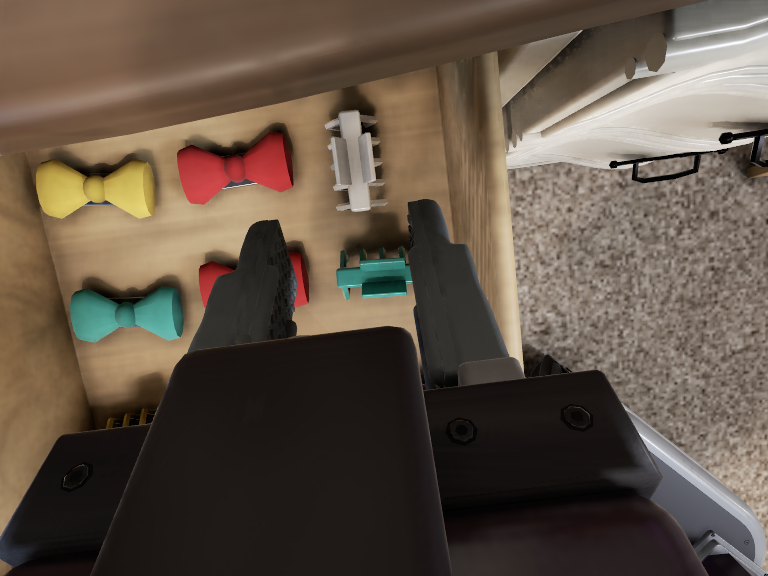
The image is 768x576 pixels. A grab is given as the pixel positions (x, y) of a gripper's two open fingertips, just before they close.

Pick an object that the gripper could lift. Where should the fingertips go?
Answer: [[130, 278], [137, 342]]

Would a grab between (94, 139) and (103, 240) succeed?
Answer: Yes

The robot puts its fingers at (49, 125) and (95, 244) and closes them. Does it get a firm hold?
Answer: Yes

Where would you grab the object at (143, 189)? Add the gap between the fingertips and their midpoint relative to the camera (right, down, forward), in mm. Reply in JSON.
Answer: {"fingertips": [[101, 156], [108, 223]], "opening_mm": 41, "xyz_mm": [-174, -61, 274]}

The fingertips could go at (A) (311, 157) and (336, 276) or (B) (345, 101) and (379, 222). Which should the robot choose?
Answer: B

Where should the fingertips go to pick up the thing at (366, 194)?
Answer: [[320, 169], [401, 159]]

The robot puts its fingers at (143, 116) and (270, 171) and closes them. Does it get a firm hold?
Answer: No

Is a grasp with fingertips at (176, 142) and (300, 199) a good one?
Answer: Yes

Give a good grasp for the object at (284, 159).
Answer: [[233, 134], [248, 205]]

